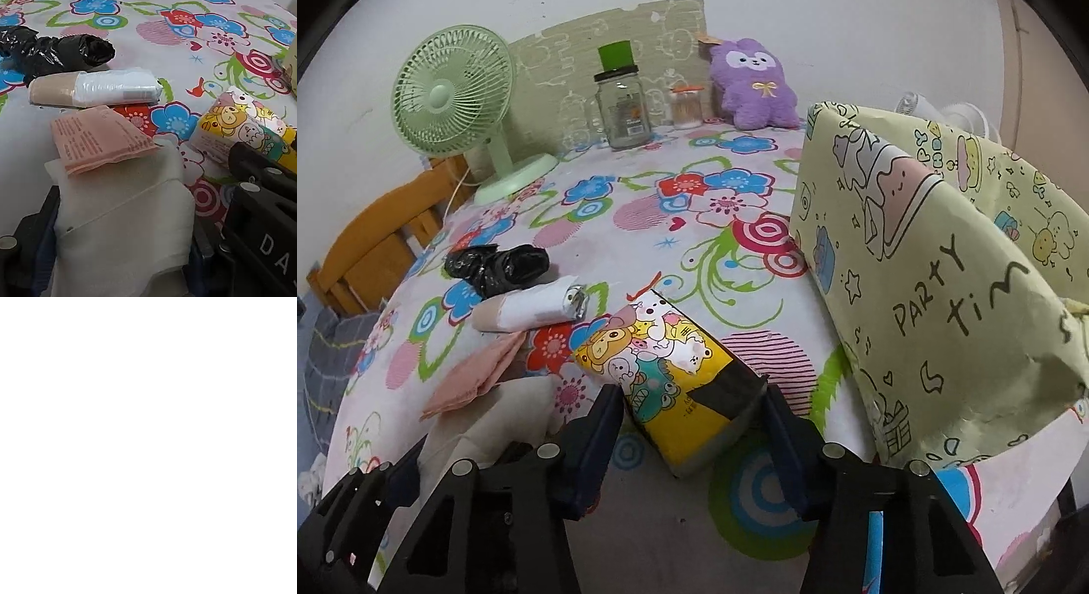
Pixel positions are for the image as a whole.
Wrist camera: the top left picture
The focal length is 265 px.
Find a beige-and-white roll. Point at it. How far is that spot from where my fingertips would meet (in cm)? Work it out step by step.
Where the fingertips would meet: pixel (115, 194), depth ≈ 13.1 cm
Beige-and-white roll: pixel (96, 92), depth ≈ 18.7 cm
Forward = object depth − fingertip depth = 18.7 − 13.1 = 5.6 cm
Right of the fingertips ≈ -1.4 cm
Down from the fingertips ≈ -5.8 cm
Straight-line distance = √(forward² + right² + down²) = √(5.6² + (-1.4)² + (-5.8)²) = 8.2 cm
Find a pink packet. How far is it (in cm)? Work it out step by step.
Position in the image: (100, 143)
Edge pixels: (57, 147), (134, 125)
Span in the image = √((134 − 57)² + (147 − 125)²) = 80 px
Real span ≈ 3.8 cm
Distance = focal length × real span / span in the image = 265 × 3.8 / 80 = 12.6 cm
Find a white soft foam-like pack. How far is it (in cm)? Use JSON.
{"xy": [122, 272], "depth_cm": 8.1}
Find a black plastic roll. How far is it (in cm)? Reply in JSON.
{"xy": [53, 53], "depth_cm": 20.3}
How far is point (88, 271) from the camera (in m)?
0.08
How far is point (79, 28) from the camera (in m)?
0.30
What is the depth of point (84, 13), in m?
0.33
